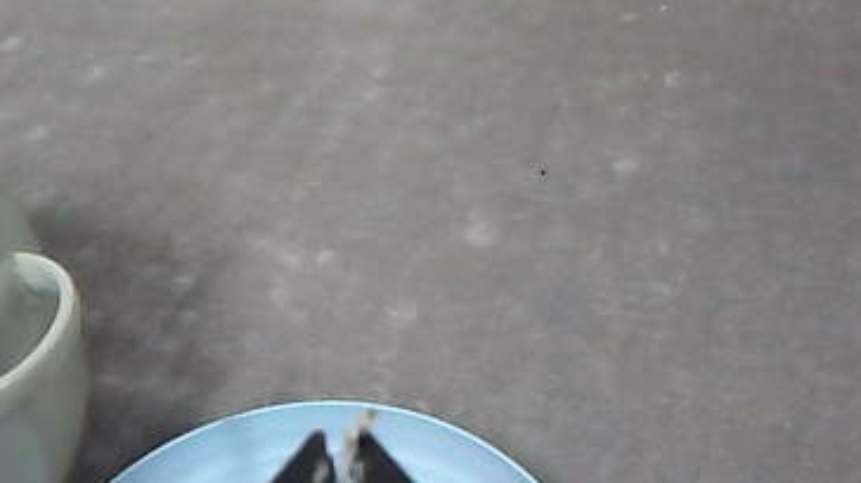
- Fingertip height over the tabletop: 23 cm
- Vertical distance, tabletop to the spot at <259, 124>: 0 cm
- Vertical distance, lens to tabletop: 34 cm
